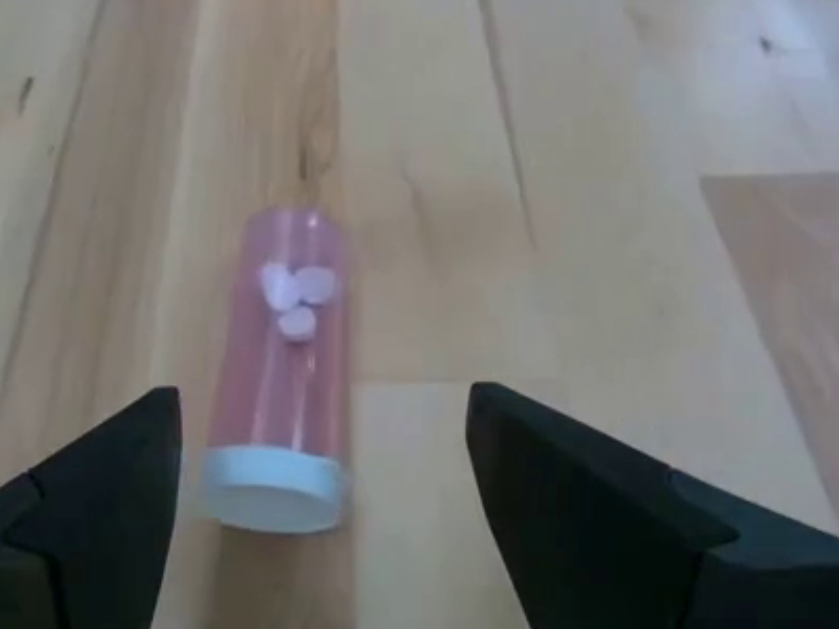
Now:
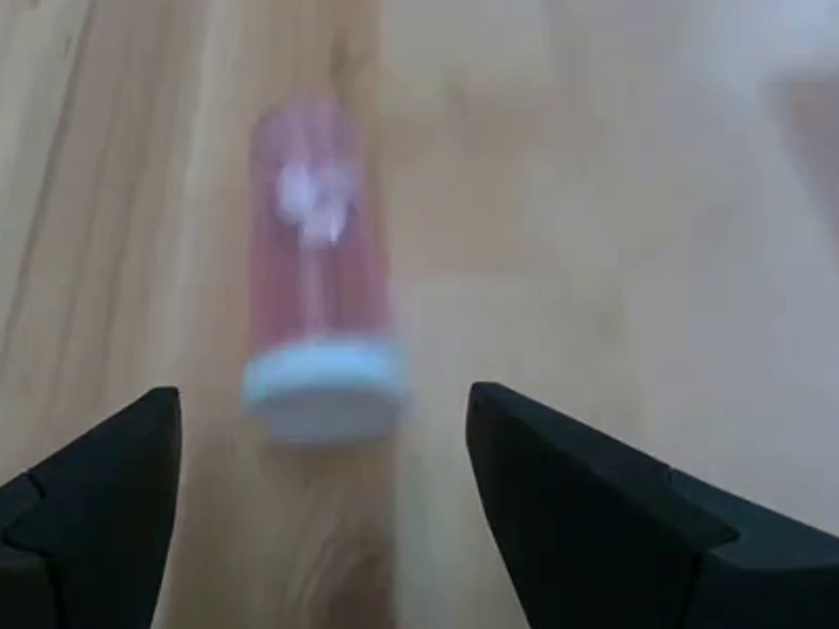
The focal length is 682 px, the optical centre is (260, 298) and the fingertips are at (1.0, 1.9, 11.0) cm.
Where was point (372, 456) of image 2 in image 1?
[328, 558]
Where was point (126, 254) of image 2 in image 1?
[102, 359]
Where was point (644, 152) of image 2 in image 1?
[595, 255]
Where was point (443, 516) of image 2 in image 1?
[393, 616]
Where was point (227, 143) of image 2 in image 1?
[199, 244]
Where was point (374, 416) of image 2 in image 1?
[329, 522]
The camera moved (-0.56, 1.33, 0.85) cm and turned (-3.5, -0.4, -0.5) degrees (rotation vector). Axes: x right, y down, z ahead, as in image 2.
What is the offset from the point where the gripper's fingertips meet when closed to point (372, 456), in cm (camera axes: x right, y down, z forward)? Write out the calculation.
Same point in image 1: (328, 558)
Lens distortion: small
Corrected for the turn = (328, 558) rotated by (3.5, 0.4, 0.5) degrees = (329, 512)
Parallax in y = 512 - 456 = 56 px
Pixels from centre = 512 - 298 = 214 px
Depth = (focal length * move down - pixels from centre * move ahead) / parallax = (682 * 1.33 - 214 * 0.85) / 56 = (907.06 - 181.9) / 56 = 725.16 / 56 = 12.9 cm
Right of the camera = (x - centre x) * depth / focal length = (372 - 260) * 12.9 / 682 = 2.1 cm
Down from the camera = (y - centre y) * depth / focal length = (456 - 298) * 12.9 / 682 = 3.0 cm
From the fingertips = (right, down, depth) - fingertips = (2.1, 3.0, 12.9) - (1.0, 1.9, 11.0) = (1.1, 1.1, 1.9) cm
Between the fingers? maybe
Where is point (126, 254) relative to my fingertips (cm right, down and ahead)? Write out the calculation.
Same point in image 1: (102, 359)
Lens distortion: small
Corrected for the turn = (102, 359) rotated by (3.5, 0.4, 0.5) degrees = (107, 316)
Parallax in y = 316 - 254 = 62 px
Pixels from centre = 316 - 298 = 18 px
Depth = (focal length * move down - pixels from centre * move ahead) / parallax = (682 * 1.33 - 18 * 0.85) / 62 = (907.06 - 15.3) / 62 = 891.76 / 62 = 14.4 cm
Right of the camera = (x - centre x) * depth / focal length = (126 - 260) * 14.4 / 682 = -2.8 cm
Down from the camera = (y - centre y) * depth / focal length = (254 - 298) * 14.4 / 682 = -0.9 cm
From the fingertips = (right, down, depth) - fingertips = (-2.8, -0.9, 14.4) - (1.0, 1.9, 11.0) = (-3.8, -2.8, 3.4) cm
Between the fingers? no
